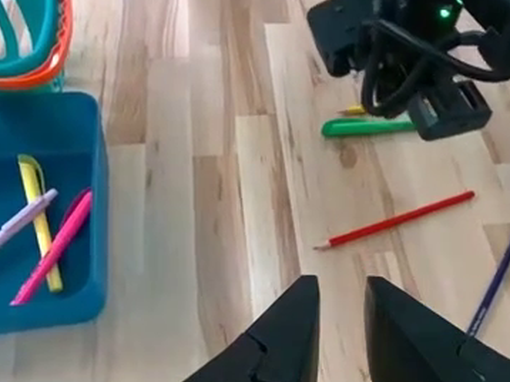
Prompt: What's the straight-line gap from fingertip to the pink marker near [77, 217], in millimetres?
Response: 350 millimetres

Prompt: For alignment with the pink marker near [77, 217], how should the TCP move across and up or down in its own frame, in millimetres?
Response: 207 millimetres to the left / 77 millimetres down

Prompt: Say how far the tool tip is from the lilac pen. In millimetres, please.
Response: 359 millimetres

